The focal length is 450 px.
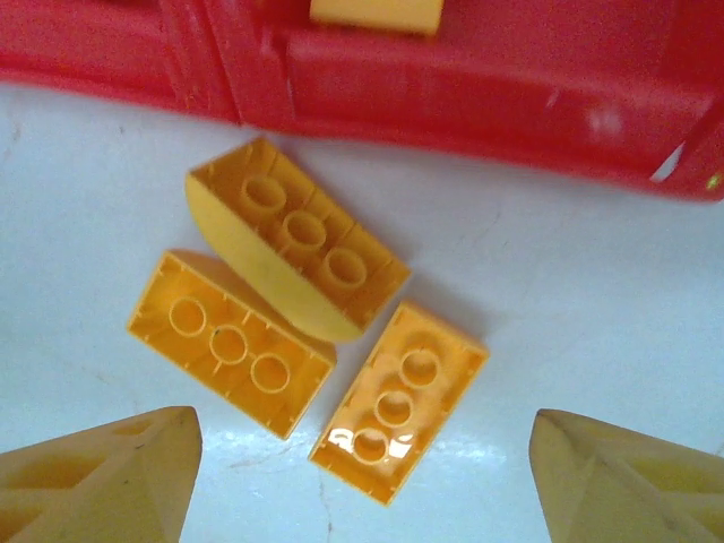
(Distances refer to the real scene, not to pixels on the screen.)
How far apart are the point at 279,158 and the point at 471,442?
11.5 centimetres

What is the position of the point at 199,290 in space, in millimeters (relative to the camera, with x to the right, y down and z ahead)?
(-50, 6, 139)

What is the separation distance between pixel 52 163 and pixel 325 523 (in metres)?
0.170

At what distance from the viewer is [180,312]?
0.141m

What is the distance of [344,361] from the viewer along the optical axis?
156mm

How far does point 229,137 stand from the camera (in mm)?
151

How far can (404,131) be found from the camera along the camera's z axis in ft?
0.359

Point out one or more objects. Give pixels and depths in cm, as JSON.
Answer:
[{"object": "red tray", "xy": [474, 79], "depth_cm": 9.5}]

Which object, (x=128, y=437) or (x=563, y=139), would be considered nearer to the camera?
(x=128, y=437)

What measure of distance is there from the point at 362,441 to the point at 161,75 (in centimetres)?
12.6

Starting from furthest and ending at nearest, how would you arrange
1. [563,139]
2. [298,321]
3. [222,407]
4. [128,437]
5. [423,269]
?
[222,407]
[423,269]
[298,321]
[563,139]
[128,437]

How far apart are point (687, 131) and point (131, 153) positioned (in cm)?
16.4

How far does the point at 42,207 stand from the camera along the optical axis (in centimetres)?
16.7

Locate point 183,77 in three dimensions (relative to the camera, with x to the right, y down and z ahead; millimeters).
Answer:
(-43, -48, 109)

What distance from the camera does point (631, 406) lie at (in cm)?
14.3

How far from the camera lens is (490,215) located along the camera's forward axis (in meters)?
0.141

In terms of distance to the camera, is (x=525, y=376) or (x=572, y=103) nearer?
(x=572, y=103)

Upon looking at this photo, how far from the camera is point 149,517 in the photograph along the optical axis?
0.075 meters
